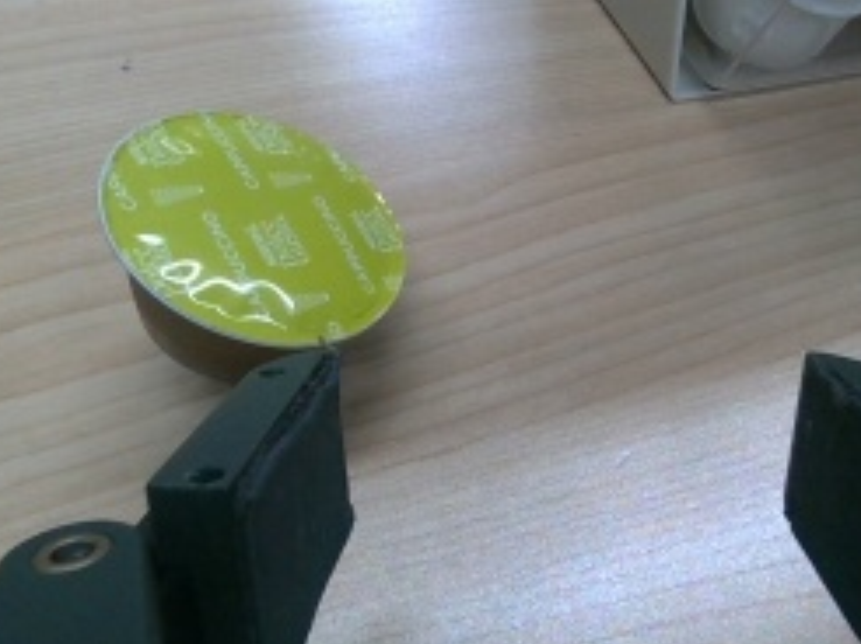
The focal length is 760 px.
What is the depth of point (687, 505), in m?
0.15
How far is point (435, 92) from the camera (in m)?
0.21
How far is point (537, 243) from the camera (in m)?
0.18
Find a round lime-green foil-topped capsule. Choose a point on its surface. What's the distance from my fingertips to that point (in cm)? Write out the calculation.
Where the fingertips would meet: at (555, 384), depth ≈ 10.8 cm
Round lime-green foil-topped capsule: at (250, 225), depth ≈ 13.4 cm
Ahead = object depth − fingertip depth = 13.4 − 10.8 = 2.6 cm
Right of the fingertips ≈ -5.3 cm
Down from the fingertips ≈ -2.9 cm
Straight-line distance = √(ahead² + right² + down²) = √(2.6² + (-5.3)² + (-2.9)²) = 6.6 cm
